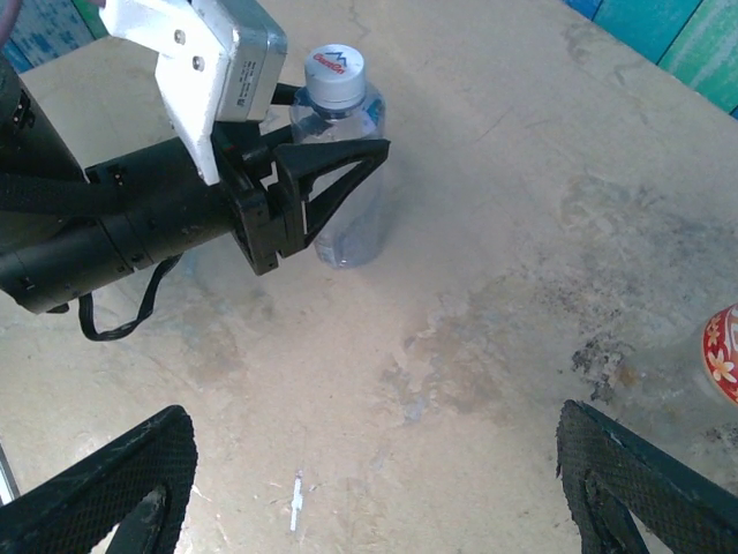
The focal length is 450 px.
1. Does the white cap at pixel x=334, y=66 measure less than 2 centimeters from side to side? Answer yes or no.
no
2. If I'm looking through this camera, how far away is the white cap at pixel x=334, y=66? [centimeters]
Roughly 23.2 centimeters.
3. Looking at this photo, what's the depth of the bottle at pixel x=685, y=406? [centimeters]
Maybe 33.7 centimeters.
